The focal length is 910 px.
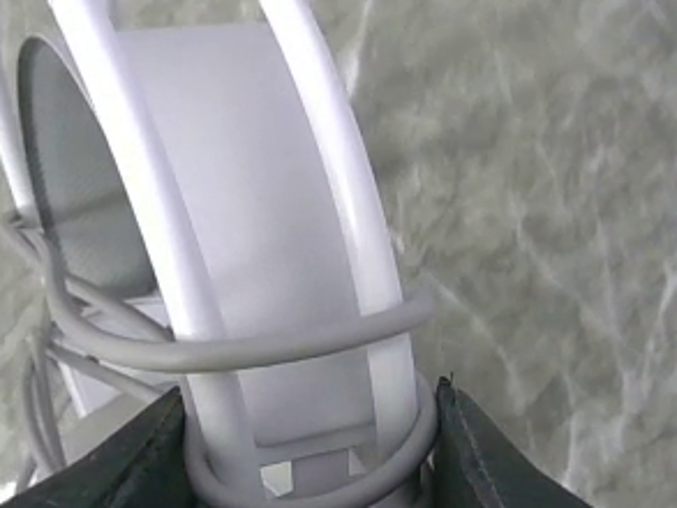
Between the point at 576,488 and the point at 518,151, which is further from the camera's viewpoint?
the point at 518,151

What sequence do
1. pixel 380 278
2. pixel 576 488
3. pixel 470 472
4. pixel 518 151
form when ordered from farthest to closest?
1. pixel 518 151
2. pixel 576 488
3. pixel 380 278
4. pixel 470 472

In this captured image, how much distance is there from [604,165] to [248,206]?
0.781 ft

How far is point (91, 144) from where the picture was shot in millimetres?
230

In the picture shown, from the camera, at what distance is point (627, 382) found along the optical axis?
329mm

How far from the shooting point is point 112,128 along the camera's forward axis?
122mm

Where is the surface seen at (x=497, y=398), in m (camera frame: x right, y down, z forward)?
(0.059, 0.054, 0.335)

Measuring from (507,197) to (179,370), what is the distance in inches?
9.49

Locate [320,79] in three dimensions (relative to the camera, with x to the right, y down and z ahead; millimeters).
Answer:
(-3, -25, 132)

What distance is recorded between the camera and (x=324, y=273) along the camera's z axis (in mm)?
135

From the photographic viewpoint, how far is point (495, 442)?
0.385ft

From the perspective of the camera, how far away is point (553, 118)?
1.140 ft

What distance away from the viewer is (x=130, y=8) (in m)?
0.380

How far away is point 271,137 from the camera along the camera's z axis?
139mm

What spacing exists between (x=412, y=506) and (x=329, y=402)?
0.022 m

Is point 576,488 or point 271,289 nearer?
point 271,289

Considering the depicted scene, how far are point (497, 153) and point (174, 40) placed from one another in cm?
22.0

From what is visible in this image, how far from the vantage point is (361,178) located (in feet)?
0.429

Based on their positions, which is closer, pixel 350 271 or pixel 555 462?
pixel 350 271

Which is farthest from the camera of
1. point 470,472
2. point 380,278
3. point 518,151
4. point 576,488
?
point 518,151

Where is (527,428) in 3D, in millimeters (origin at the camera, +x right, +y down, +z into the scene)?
(70, 65, 332)

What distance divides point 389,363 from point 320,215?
0.96 inches

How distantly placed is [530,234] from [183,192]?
23.0 cm
